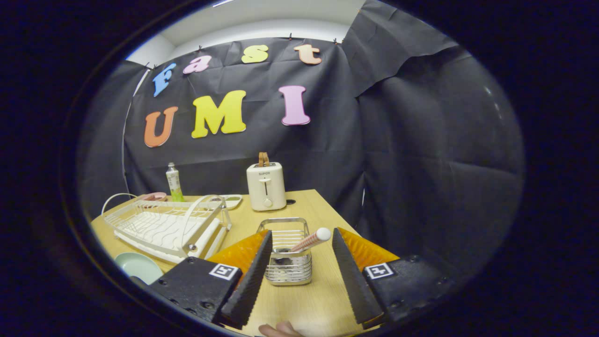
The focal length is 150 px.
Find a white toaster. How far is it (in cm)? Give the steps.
Location: (265, 177)
Edge pixels: (248, 188), (283, 184)
Apparent size = sqrt((283 - 248)^2 + (188 - 184)^2) = 35 px
Actual size ≈ 11.6 cm
Depth = focal length * actual size / apparent size = 150 * 11.6 / 35 = 49.7 cm
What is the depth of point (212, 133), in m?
0.710
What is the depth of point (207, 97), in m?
0.675
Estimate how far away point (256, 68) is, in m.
0.731
